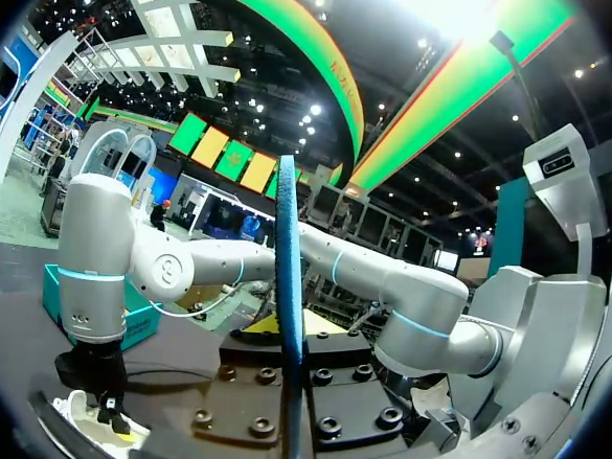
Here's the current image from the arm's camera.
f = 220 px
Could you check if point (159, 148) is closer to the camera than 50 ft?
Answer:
Yes
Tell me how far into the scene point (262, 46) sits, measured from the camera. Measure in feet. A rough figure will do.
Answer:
13 ft
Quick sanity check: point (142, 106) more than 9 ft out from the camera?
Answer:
Yes
